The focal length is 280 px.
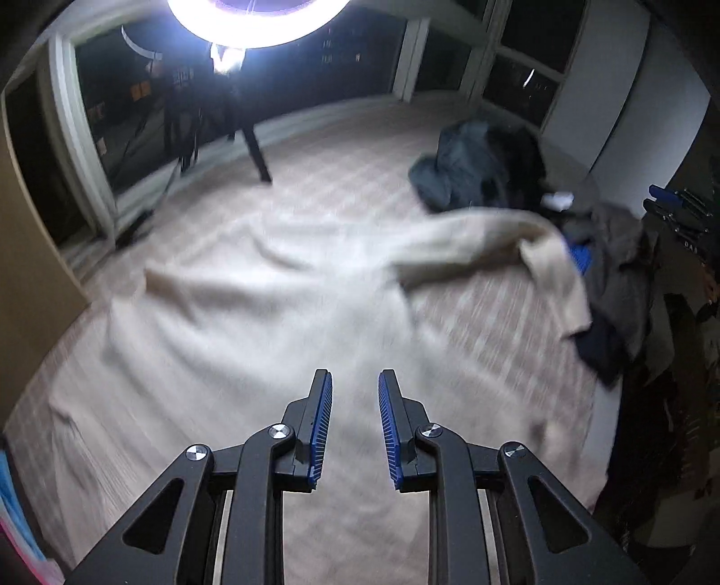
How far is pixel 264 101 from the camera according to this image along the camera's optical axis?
40.1 centimetres

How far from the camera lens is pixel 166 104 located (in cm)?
26.0

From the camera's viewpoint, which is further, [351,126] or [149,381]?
[351,126]

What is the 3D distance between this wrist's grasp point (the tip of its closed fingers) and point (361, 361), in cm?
7.1

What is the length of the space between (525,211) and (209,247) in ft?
1.179

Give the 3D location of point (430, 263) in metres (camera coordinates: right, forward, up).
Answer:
(0.074, 0.265, 0.040)

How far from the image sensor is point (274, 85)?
1.282ft

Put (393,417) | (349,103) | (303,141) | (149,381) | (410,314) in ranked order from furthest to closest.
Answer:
(349,103) → (303,141) → (410,314) → (149,381) → (393,417)

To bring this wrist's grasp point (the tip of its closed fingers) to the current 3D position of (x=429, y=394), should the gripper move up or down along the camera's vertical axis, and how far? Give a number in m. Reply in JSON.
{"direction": "down", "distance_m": 0.034}

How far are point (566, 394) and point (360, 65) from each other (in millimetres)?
764

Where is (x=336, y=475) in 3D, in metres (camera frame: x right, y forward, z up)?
(-0.013, 0.155, -0.112)

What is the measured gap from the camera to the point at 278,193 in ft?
0.996

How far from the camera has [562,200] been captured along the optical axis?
0.976ft

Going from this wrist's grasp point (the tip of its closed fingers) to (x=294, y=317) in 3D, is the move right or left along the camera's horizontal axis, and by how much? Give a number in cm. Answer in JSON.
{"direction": "left", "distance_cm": 4.8}

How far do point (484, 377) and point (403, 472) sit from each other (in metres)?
0.174

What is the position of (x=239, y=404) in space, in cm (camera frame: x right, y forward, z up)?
(-7.9, 16.7, -6.8)

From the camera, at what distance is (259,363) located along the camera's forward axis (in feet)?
0.611

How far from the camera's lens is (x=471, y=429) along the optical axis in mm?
184

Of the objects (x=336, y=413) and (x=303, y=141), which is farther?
(x=303, y=141)

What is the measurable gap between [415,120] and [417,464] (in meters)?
0.674

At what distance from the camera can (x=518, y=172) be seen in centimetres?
27.9

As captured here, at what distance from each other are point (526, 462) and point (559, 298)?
1.016 ft

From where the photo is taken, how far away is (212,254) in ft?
0.764

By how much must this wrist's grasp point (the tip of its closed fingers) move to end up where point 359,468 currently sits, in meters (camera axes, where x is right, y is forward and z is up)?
(0.002, 0.030, -0.075)

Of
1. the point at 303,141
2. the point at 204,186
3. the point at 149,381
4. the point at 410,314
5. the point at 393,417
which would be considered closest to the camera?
the point at 393,417

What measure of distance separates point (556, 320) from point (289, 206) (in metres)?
0.336
